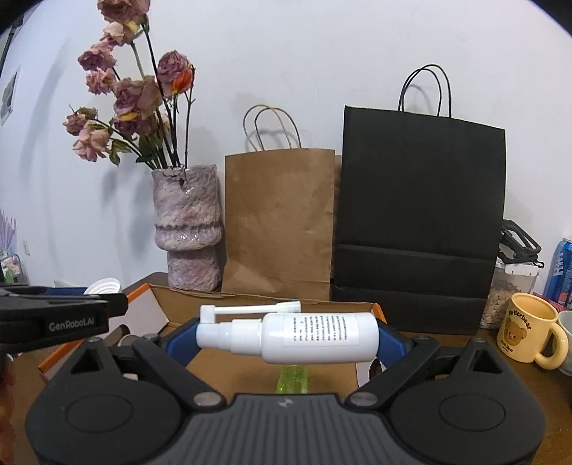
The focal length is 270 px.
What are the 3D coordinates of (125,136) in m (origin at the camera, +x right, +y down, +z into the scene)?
(-0.323, -0.243, 0.418)

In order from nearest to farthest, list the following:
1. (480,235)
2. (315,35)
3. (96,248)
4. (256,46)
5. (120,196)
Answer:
(480,235) → (315,35) → (256,46) → (120,196) → (96,248)

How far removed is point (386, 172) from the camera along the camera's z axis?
333 mm

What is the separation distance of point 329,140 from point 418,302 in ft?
1.027

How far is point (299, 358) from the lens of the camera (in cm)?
11.7

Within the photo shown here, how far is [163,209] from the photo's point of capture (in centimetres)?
42.4

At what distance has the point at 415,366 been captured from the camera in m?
0.070

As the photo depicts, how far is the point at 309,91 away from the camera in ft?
1.370

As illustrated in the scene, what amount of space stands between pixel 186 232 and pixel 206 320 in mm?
345

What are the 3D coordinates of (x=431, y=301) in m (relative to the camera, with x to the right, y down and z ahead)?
(0.218, 0.065, 0.356)

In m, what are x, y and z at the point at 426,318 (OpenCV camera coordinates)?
(0.215, 0.093, 0.364)

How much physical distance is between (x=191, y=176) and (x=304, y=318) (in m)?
0.373

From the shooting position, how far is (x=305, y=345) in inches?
4.59

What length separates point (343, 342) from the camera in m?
0.117

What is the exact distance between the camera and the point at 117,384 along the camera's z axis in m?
0.053

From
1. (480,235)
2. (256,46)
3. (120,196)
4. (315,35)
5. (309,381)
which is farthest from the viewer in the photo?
(120,196)

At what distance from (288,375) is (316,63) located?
0.506 m

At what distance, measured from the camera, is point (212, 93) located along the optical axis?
462 millimetres

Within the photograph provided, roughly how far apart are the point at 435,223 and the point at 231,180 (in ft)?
1.164

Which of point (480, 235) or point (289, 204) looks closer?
point (480, 235)

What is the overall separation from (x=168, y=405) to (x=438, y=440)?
5.9cm

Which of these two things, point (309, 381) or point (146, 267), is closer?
point (309, 381)

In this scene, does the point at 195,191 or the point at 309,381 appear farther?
the point at 195,191
